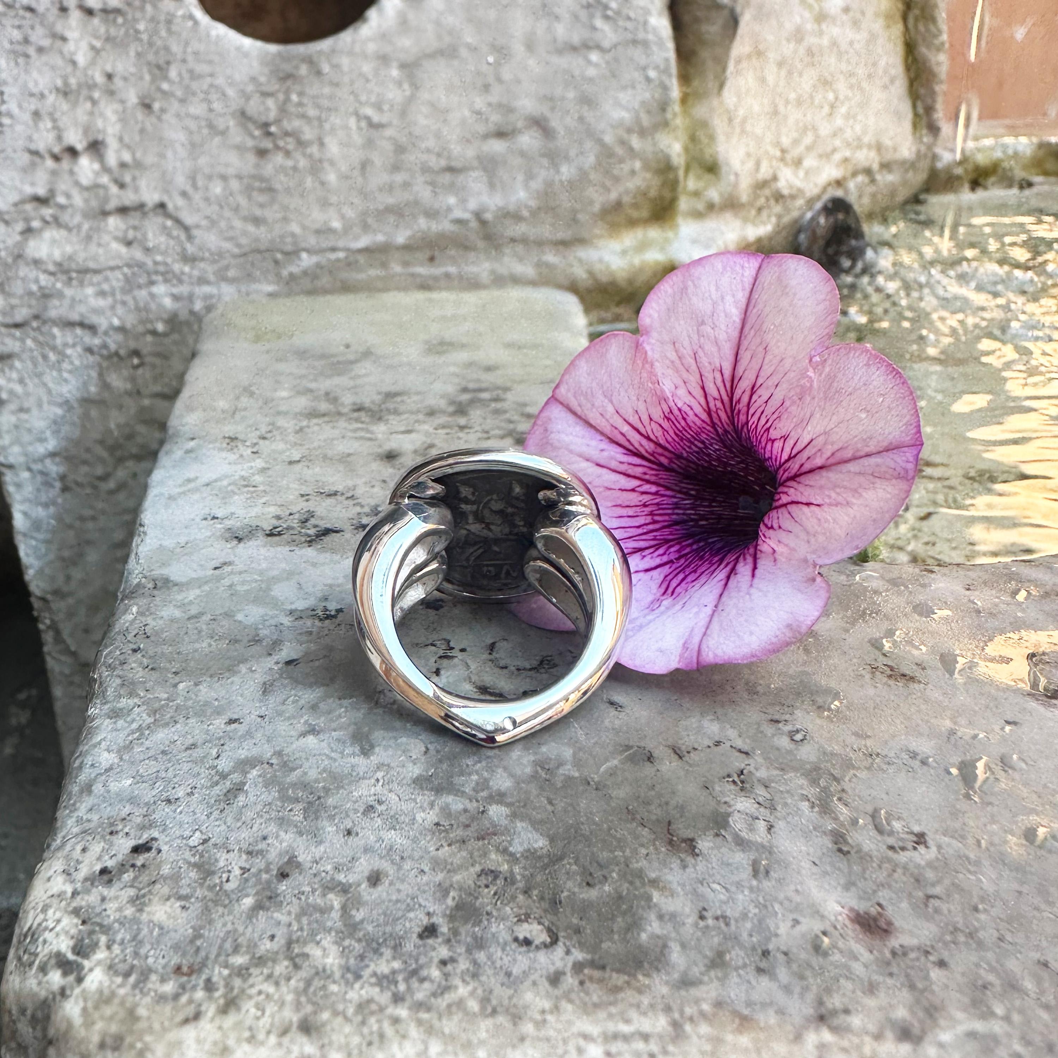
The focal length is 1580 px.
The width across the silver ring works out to 1.1 inches.
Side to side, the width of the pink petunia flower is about 1.7 inches.
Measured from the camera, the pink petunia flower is 6.5 inches away.
